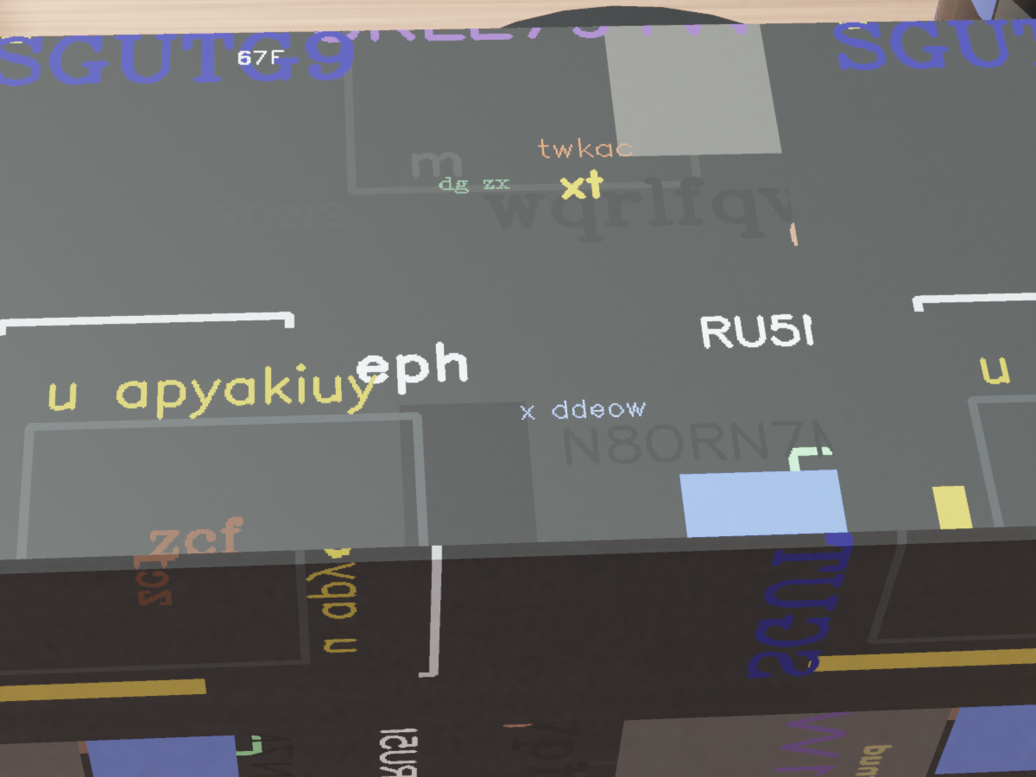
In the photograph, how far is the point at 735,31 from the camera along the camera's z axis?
0.743 feet

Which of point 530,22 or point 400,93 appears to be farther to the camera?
point 530,22

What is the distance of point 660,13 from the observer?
458 mm

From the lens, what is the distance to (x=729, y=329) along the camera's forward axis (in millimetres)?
206

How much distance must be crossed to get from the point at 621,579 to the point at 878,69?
5.9 centimetres

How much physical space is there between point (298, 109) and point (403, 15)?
30.8 centimetres

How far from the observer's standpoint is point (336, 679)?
0.206 meters

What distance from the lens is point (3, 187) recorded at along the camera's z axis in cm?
21.1

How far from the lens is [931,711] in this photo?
0.218 m

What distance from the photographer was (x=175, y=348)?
202mm

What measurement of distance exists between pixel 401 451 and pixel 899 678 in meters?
0.050

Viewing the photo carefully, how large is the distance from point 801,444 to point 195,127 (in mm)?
62

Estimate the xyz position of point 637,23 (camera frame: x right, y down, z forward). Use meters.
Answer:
(0.022, -0.069, 0.456)

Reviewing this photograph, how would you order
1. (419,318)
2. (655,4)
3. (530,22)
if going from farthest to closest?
(655,4), (530,22), (419,318)

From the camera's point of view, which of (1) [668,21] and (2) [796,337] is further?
(1) [668,21]

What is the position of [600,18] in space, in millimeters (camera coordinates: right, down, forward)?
(15, -70, 456)

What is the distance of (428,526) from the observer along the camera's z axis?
19.3 centimetres

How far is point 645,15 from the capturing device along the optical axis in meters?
0.457

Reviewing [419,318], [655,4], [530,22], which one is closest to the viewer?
[419,318]

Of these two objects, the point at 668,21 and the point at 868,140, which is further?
the point at 668,21

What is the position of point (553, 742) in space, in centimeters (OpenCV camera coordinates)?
(0.3, 3.2, 21.8)
